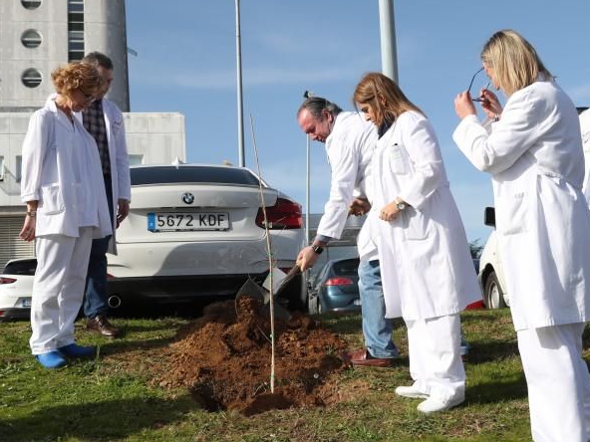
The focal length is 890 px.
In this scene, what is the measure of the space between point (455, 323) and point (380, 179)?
0.93m

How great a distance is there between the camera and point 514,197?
374 centimetres

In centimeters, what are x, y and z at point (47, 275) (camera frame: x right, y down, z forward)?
(-161, 35, 587)

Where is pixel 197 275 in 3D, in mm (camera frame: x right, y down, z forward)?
(-779, 436, 7202)

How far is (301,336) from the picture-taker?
21.0 feet

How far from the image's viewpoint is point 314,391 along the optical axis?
5325 millimetres

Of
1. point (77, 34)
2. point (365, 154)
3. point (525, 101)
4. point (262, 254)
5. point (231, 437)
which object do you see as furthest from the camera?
point (77, 34)

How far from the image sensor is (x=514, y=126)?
3.70 meters

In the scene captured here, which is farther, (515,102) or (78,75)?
(78,75)

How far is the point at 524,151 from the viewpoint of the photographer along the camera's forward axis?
3769 mm

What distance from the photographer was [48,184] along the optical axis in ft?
19.2

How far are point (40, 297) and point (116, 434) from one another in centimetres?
159

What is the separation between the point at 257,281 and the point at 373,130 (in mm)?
2042

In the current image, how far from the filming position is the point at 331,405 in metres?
5.02

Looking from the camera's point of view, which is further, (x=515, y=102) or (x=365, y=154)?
(x=365, y=154)

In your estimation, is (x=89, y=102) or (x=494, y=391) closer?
(x=494, y=391)

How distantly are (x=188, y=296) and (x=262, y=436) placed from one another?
289 cm

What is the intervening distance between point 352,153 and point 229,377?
64.4 inches

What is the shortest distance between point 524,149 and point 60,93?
11.3 ft

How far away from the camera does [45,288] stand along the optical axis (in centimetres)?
586

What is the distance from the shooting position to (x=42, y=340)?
5.91 m

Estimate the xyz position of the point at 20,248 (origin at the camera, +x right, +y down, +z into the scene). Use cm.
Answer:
(-1871, 186, 6156)

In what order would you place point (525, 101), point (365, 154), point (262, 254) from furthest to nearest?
point (262, 254) → point (365, 154) → point (525, 101)
